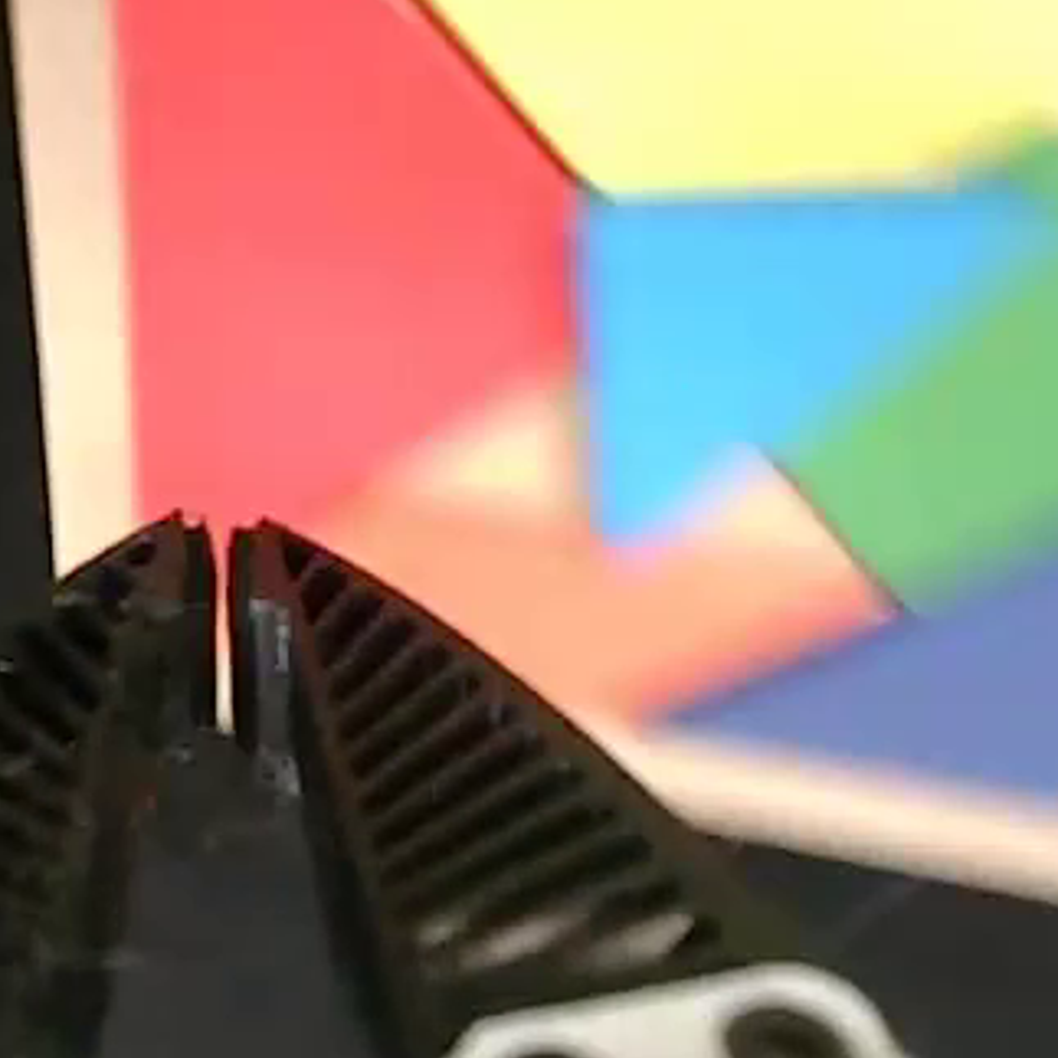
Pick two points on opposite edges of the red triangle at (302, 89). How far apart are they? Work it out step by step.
Actual span ≈ 3.2 cm
Edge pixels: (120, 96), (490, 82)
Apparent span = √((490 − 120)² + (96 − 82)²) = 370 px
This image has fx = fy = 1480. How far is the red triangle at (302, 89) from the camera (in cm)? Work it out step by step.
Depth = focal length × actual span / apparent span = 1480 × 3.2 / 370 = 12.8 cm
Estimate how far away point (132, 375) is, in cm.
14.5
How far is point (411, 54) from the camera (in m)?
0.123
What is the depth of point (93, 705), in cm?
10.6
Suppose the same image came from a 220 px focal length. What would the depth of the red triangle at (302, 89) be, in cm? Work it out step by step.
Depth = focal length × actual span / apparent span = 220 × 3.2 / 370 = 1.9 cm
